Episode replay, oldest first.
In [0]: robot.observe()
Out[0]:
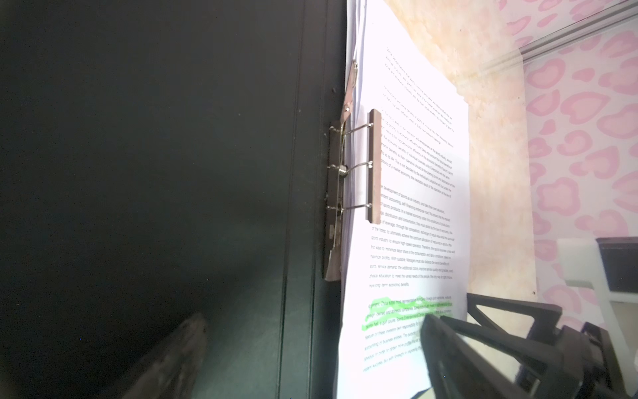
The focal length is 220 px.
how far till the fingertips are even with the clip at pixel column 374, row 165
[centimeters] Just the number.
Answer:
7.2
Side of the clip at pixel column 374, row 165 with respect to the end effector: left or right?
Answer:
right
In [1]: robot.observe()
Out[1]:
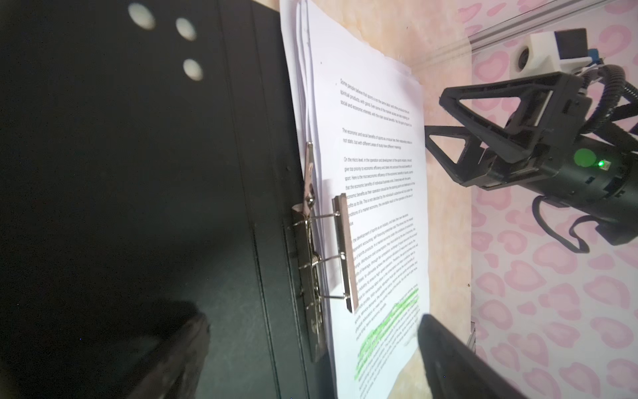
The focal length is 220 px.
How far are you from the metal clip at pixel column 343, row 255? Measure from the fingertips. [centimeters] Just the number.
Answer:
4.9
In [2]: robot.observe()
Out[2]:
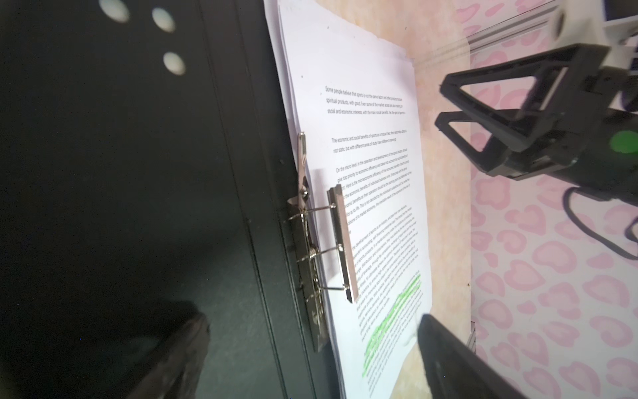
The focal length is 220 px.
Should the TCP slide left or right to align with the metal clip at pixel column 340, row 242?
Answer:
right
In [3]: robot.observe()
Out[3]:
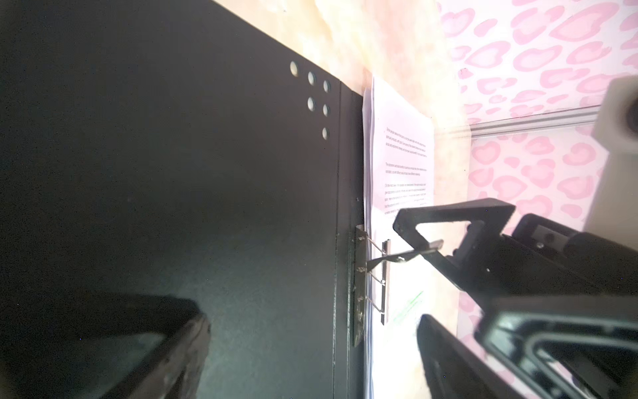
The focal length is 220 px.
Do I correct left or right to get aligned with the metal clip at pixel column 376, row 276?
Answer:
right
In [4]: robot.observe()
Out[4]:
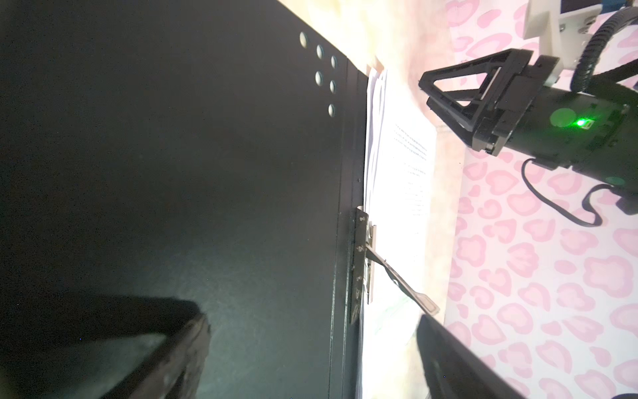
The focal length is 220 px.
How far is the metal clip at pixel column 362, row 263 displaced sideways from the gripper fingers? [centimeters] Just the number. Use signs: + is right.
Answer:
4.6
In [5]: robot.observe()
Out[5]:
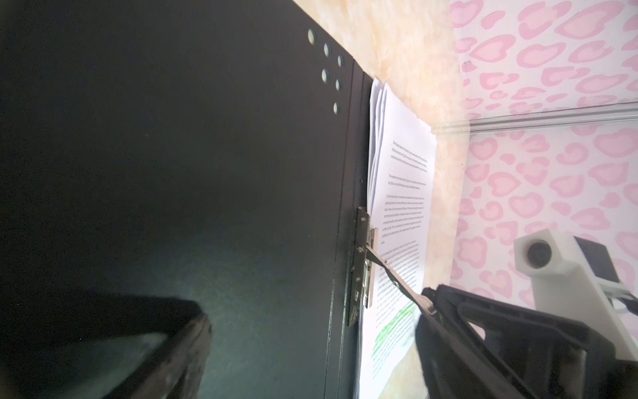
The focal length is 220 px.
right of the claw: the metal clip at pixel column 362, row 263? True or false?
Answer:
true
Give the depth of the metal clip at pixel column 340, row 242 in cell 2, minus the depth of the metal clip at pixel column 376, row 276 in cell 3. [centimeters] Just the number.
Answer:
-8.0
